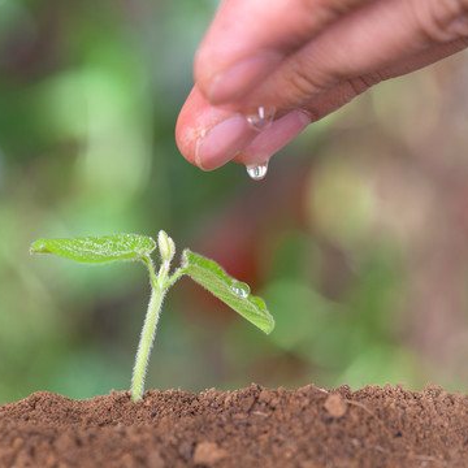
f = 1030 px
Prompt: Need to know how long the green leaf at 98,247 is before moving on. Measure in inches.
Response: Somewhere around 1.0 in.

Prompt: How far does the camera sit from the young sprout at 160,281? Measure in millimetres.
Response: The young sprout at 160,281 sits about 209 mm away.

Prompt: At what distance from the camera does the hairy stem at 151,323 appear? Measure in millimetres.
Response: Its depth is about 209 mm.

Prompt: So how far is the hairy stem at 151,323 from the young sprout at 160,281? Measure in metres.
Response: 0.009 m

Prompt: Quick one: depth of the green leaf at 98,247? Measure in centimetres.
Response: Maybe 20.7 cm.

